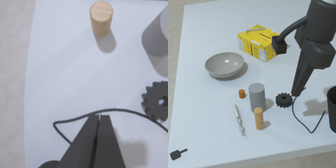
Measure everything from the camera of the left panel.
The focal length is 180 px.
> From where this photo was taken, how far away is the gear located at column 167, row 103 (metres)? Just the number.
0.202
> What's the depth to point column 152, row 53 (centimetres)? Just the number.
20.5
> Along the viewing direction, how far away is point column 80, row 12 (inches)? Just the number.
8.8
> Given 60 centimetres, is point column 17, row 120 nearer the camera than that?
nope
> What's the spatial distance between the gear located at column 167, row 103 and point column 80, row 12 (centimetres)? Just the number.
15.7
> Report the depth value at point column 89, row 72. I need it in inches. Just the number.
8.8
